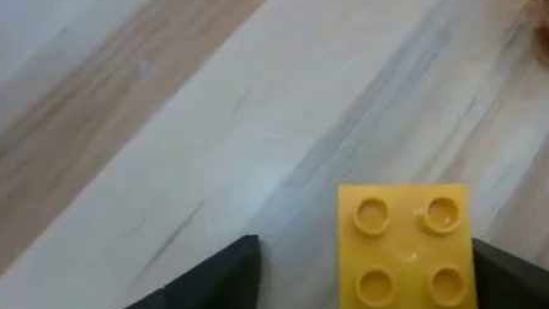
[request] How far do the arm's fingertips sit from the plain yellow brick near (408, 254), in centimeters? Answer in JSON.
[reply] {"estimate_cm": 1.8}
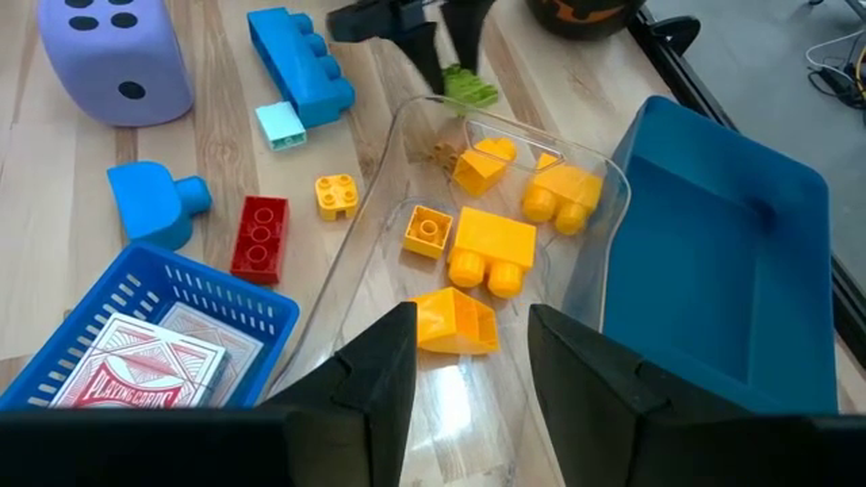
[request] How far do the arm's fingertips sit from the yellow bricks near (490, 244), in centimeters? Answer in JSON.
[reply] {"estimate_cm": 23.7}
